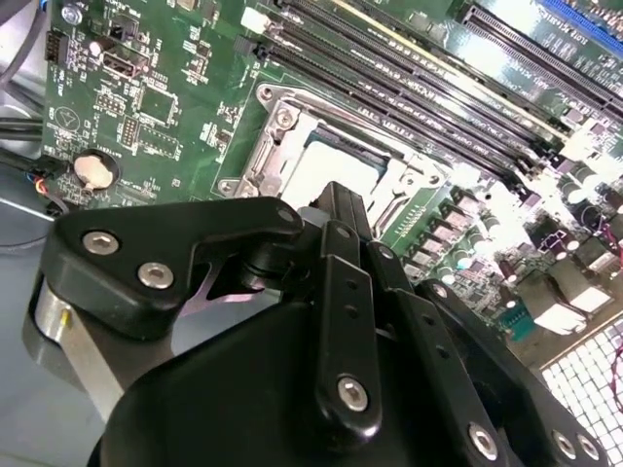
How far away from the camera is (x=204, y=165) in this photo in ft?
0.671

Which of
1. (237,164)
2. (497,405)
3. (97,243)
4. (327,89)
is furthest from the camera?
(237,164)

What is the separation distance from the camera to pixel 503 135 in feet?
0.601

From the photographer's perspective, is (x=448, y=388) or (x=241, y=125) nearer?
(x=448, y=388)

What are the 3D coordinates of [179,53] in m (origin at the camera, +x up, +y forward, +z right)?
(0.080, 0.172, -0.059)

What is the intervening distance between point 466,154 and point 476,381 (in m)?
0.121

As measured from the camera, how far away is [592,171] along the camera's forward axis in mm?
189

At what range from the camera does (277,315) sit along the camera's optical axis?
85mm

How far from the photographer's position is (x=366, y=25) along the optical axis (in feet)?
0.522

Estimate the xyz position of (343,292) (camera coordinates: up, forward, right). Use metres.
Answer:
(-0.014, 0.089, 0.008)

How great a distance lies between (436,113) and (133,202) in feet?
0.560

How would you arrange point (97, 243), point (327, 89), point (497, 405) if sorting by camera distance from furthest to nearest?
point (327, 89) → point (497, 405) → point (97, 243)

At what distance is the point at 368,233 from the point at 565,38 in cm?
12.0

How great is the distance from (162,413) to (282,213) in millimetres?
70

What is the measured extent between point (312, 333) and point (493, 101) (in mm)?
150

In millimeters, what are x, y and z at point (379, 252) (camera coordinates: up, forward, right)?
(-7, 126, 22)

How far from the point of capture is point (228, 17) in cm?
16.3

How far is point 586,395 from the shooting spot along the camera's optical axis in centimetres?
20.1

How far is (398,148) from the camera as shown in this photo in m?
0.191

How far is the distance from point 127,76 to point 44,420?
0.480 feet

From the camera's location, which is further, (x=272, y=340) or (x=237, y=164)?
(x=237, y=164)

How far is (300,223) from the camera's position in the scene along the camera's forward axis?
4.62 inches
